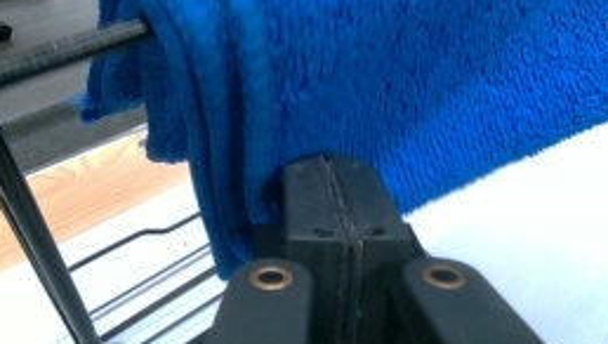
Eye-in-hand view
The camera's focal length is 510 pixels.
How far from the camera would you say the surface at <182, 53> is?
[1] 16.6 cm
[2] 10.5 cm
[2]
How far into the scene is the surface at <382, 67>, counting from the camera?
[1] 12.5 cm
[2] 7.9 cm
[1]
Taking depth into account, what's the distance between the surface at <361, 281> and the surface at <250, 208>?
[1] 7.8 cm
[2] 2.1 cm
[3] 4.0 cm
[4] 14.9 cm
[3]
